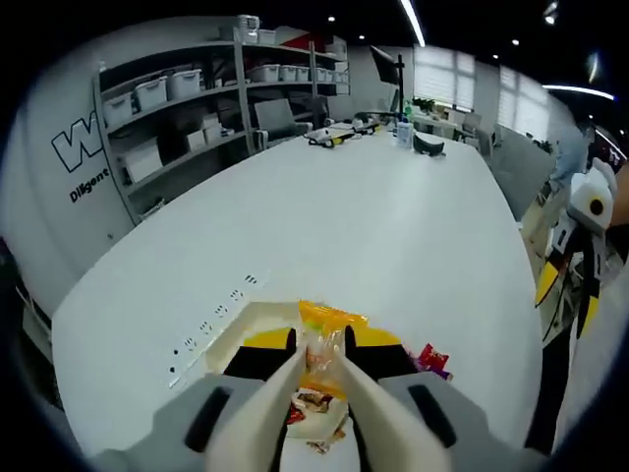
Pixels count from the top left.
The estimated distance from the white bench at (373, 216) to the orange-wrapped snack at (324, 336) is 41 centimetres.
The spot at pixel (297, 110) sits 300 centimetres from the camera.
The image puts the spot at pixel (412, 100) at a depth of 279 centimetres.
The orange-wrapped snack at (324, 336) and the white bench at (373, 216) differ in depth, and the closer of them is the orange-wrapped snack.
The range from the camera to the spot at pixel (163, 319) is 29 centimetres.
